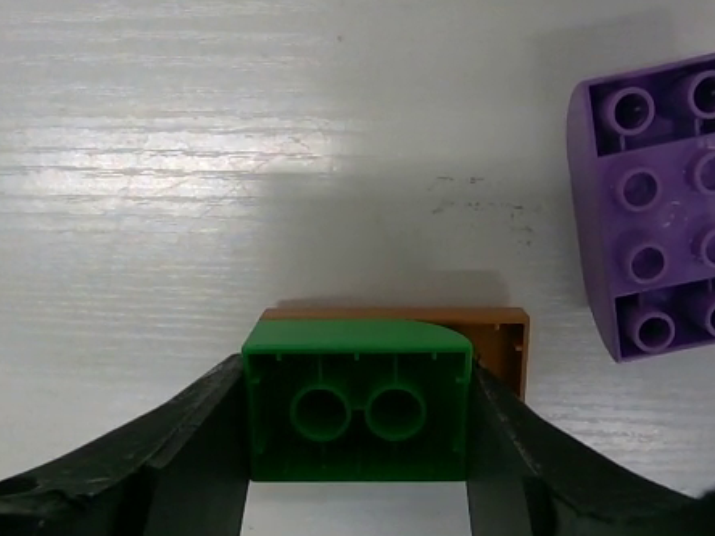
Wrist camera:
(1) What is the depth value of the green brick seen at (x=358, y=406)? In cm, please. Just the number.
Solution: 13.3
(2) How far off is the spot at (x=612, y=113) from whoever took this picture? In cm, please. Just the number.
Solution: 12.8
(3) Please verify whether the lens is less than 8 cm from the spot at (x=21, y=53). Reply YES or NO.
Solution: NO
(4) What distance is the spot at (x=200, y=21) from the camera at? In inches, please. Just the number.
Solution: 5.8
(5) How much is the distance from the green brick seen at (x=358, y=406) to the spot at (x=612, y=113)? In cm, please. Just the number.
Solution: 8.0
